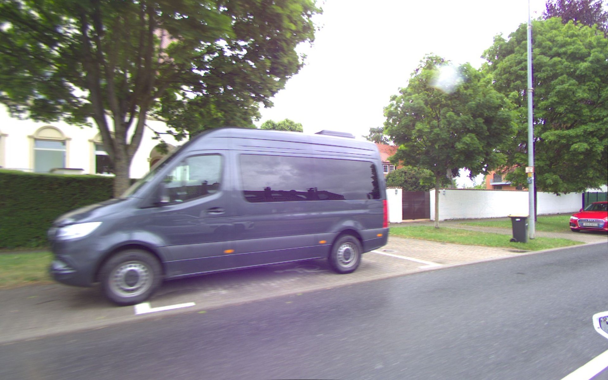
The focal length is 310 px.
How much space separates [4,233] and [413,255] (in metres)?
11.9

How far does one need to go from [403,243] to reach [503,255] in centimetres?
259

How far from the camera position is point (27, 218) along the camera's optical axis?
9772 millimetres

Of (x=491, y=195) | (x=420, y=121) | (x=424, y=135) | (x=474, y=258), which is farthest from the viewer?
(x=491, y=195)

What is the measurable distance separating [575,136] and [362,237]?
46.6 ft

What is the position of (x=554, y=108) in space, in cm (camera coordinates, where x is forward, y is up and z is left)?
(1459, 379, -1162)

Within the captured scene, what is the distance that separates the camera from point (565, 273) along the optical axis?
6145mm

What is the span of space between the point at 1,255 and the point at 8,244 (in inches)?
129

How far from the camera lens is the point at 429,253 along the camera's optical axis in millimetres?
7873

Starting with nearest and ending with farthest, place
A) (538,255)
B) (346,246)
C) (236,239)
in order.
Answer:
(236,239)
(346,246)
(538,255)

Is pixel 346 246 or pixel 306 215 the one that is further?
pixel 346 246

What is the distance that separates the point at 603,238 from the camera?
11.3 metres

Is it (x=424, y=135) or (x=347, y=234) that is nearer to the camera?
(x=347, y=234)

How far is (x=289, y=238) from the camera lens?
534 cm

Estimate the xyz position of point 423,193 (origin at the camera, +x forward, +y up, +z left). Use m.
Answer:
(20.61, -0.08, -7.77)

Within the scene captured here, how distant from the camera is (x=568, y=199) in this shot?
30345mm

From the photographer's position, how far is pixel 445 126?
11778 mm

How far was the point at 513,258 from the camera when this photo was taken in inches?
294

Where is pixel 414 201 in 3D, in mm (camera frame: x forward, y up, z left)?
(19946, -570, -6928)

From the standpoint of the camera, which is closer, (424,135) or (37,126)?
(424,135)

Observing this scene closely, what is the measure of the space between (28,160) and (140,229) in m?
16.1

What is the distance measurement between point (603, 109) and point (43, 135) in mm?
26691

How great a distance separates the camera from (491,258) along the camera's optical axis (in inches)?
298
